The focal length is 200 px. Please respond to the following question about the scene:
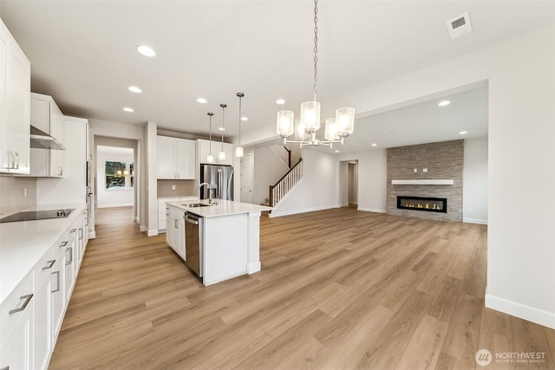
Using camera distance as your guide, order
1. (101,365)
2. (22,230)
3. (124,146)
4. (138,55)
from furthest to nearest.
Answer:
(124,146) > (138,55) > (22,230) > (101,365)

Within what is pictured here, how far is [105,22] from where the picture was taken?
71.6 inches

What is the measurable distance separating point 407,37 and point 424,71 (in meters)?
0.76

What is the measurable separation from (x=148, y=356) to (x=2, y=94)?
225 cm

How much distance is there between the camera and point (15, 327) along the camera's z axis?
2.97 ft

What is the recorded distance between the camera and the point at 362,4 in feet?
5.27

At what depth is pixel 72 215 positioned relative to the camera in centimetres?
246

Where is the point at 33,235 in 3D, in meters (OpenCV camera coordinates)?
(-1.93, 0.40, 1.60)

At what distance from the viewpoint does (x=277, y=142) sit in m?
6.20

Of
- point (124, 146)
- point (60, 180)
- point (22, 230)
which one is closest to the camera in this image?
point (22, 230)

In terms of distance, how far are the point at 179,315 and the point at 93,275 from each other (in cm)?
173

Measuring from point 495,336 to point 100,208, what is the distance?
12.5m

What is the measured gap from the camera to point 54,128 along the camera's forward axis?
3064 mm

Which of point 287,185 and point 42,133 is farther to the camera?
point 287,185

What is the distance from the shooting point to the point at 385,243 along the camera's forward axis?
4223 millimetres

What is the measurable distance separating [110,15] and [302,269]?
3489 millimetres

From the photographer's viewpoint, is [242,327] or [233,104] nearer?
[242,327]

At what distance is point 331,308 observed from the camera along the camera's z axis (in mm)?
2125

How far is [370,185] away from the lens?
345 inches

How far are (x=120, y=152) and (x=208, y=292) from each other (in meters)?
10.3

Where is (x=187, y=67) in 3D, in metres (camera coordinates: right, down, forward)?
(-1.12, -1.47, 2.53)

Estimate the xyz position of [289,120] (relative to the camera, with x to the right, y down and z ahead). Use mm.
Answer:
(126, -701, 2191)

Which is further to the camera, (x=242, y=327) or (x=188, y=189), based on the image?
(x=188, y=189)
